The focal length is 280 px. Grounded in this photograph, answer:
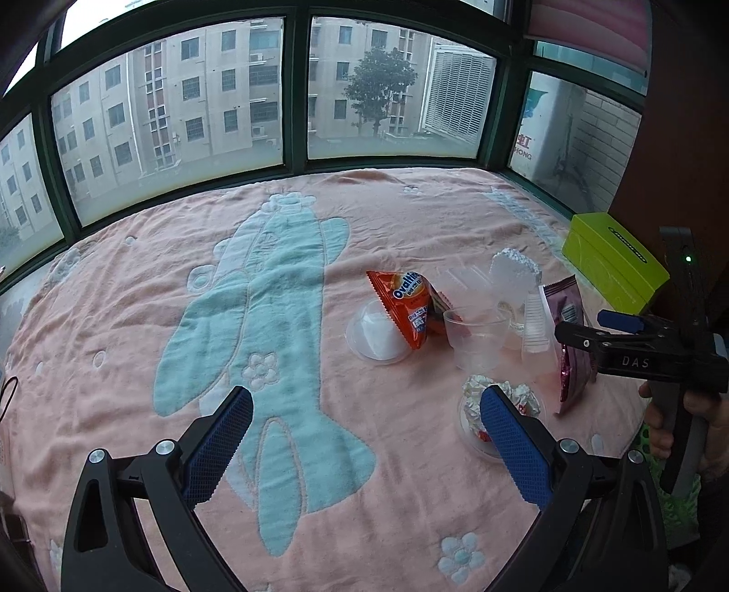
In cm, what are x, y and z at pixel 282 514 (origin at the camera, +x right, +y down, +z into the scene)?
(-6.0, 15.1, 16.0)

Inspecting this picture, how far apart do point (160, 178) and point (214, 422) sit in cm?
66.8

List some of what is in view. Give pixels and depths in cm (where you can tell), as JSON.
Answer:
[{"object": "clear dome lid", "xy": [372, 335]}, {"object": "orange Ovaltine wrapper", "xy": [408, 305], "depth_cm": 24.3}]

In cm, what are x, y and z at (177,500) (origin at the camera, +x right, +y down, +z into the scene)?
(-4.4, 4.5, 4.4)

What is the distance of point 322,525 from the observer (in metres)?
0.158

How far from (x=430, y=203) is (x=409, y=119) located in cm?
32.0

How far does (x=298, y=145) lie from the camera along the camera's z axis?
545 mm

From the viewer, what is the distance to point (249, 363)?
25.1cm

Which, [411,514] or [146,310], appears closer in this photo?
[411,514]

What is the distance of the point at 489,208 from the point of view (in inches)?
21.02

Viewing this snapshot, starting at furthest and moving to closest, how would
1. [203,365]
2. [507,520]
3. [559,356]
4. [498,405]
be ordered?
[203,365] → [559,356] → [507,520] → [498,405]

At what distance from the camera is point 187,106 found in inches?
15.22

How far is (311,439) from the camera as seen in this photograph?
8.09 inches

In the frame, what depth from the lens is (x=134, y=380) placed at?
0.215 metres

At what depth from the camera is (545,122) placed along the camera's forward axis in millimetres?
709

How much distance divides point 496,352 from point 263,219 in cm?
40.1

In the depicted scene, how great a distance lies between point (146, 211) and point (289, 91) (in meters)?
0.403

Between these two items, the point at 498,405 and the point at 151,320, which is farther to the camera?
the point at 151,320
